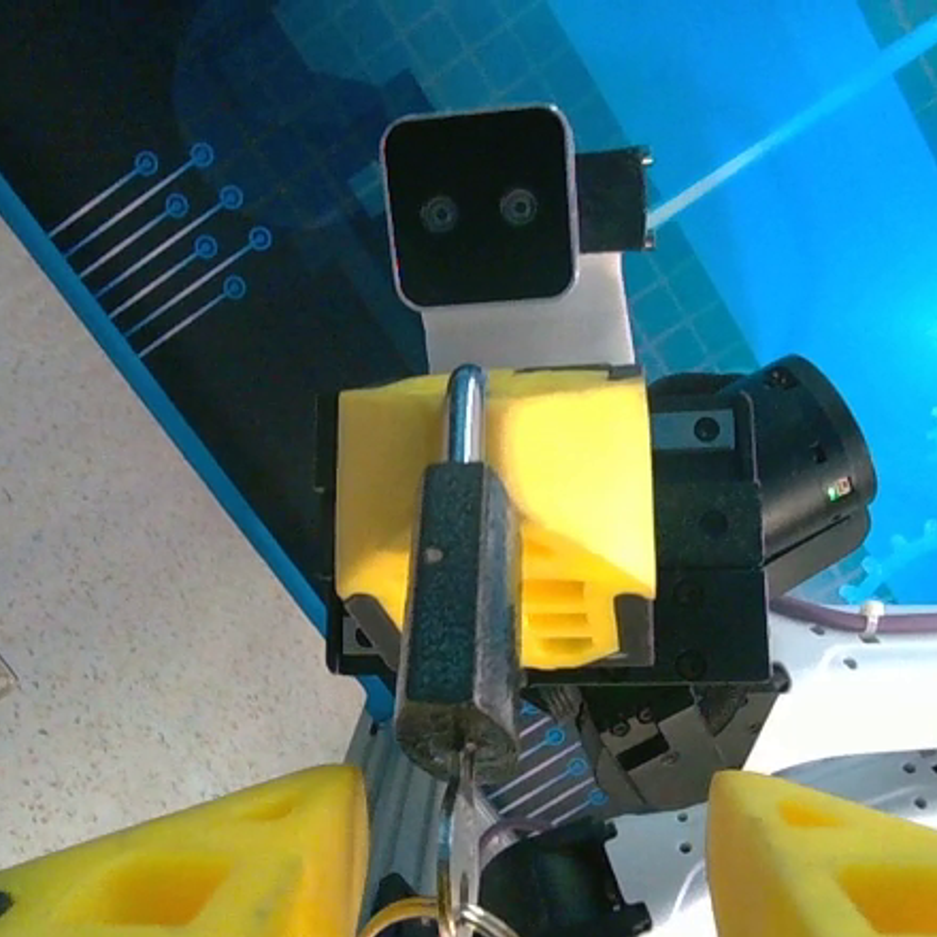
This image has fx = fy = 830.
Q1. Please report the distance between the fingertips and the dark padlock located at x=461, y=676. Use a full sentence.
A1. From the fingertips, the distance to the dark padlock located at x=461, y=676 comes to 2.3 cm.

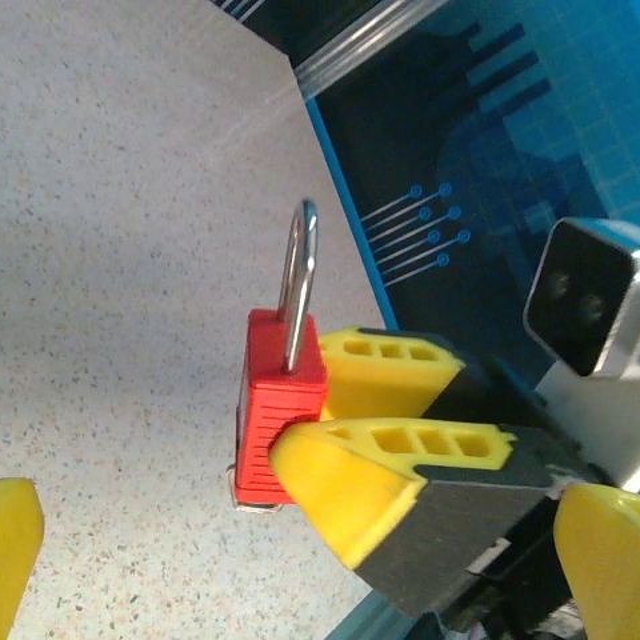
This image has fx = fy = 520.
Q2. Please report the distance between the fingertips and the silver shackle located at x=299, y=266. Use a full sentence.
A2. From the fingertips, the distance to the silver shackle located at x=299, y=266 comes to 6.0 cm.

